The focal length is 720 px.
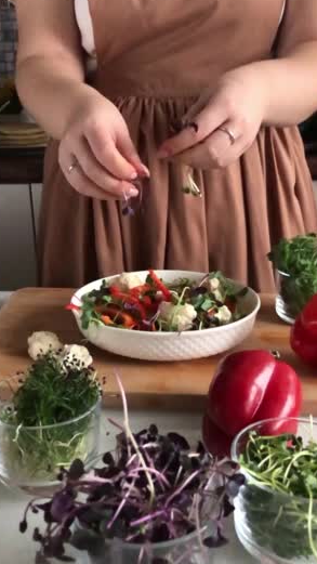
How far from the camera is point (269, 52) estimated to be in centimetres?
94

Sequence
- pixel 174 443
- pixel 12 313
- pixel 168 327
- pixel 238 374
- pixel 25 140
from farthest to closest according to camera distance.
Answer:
1. pixel 25 140
2. pixel 12 313
3. pixel 168 327
4. pixel 238 374
5. pixel 174 443

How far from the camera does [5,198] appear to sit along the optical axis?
1.60 metres

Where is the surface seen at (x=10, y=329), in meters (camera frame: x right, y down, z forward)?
(-0.17, 0.06, 0.83)

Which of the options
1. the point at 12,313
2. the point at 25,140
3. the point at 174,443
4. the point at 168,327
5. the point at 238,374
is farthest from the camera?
the point at 25,140

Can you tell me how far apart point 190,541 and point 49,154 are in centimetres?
74

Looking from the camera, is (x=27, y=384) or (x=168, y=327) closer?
(x=27, y=384)

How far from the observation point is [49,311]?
0.88 m

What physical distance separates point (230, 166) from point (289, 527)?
572mm

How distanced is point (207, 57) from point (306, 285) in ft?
1.07

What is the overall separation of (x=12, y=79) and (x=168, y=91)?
118 centimetres

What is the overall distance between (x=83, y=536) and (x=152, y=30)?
69 centimetres

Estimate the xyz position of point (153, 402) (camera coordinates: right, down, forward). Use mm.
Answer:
(-5, 113, 672)

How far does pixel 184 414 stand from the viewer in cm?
67

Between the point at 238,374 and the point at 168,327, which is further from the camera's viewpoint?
the point at 168,327

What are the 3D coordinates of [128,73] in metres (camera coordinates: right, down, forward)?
(-0.04, -0.27, 0.94)

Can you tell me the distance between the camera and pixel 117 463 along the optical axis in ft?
1.44

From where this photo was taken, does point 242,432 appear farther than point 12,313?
No

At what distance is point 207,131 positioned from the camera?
76 cm

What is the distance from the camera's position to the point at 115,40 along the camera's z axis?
0.93m

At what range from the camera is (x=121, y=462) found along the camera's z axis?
436mm

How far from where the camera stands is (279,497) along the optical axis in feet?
1.43

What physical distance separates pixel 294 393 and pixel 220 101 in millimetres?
329
